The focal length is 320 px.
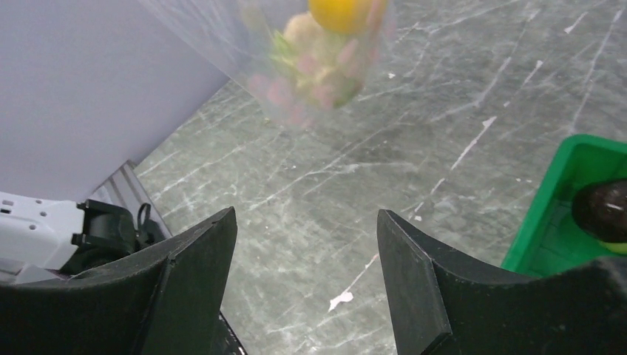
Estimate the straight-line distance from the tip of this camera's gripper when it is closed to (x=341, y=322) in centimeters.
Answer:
25.5

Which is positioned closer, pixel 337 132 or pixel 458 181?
pixel 458 181

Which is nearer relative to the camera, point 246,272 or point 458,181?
point 458,181

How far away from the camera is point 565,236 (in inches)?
12.64

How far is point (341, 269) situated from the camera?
1.274 feet

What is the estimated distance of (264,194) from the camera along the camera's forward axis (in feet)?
1.62

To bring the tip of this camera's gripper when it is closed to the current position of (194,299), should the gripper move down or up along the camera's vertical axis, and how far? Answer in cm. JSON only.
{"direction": "down", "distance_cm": 2.0}

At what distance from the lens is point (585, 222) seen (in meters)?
0.29

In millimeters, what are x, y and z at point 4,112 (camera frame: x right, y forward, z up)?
(-499, 504, 100)

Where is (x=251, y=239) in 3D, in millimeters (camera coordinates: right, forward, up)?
(-98, 460, -90)

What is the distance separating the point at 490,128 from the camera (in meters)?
0.42

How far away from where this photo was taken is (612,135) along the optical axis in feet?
1.17

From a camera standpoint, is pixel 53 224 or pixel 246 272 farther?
pixel 246 272

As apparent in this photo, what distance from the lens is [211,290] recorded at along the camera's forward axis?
0.376ft

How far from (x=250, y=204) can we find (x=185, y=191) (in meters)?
0.15

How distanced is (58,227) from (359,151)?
0.38m

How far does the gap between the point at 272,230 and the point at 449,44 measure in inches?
16.14

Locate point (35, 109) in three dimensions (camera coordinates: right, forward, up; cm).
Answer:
(-47.0, 52.7, 11.1)

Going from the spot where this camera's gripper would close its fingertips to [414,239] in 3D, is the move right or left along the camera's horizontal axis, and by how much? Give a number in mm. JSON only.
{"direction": "right", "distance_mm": 36}

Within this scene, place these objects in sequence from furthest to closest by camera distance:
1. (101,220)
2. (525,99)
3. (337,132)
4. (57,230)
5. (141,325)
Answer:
(337,132) → (525,99) → (101,220) → (57,230) → (141,325)

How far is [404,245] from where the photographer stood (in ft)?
0.33

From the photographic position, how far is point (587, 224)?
0.946 feet

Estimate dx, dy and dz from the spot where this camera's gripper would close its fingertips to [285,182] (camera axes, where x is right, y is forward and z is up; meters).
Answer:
(-0.047, 0.342, 0.009)

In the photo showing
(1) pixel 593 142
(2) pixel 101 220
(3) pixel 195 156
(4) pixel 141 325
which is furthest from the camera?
(3) pixel 195 156

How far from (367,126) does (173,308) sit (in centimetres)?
43.5

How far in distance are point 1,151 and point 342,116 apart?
1.857 ft

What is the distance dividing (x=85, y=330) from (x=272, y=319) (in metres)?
0.36
